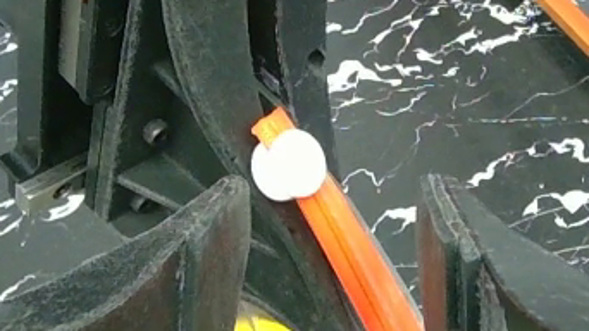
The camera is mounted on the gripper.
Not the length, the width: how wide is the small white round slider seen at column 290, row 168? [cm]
1.8
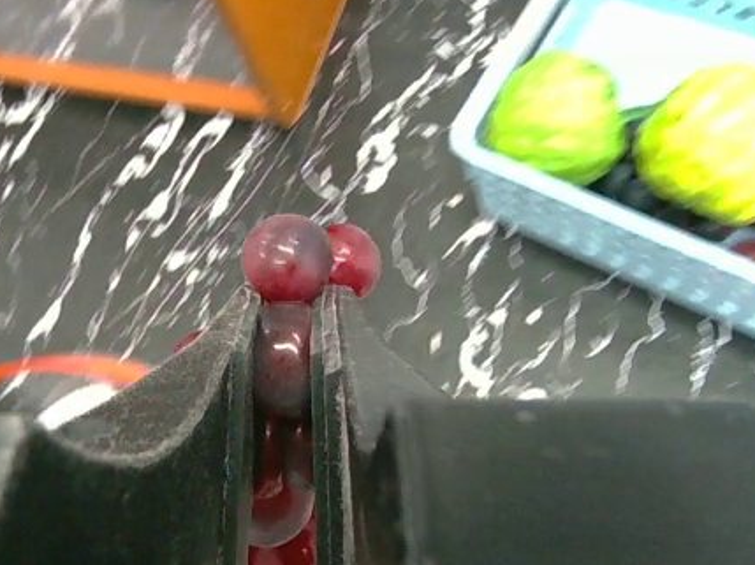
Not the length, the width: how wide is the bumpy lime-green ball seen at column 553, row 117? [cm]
6.8
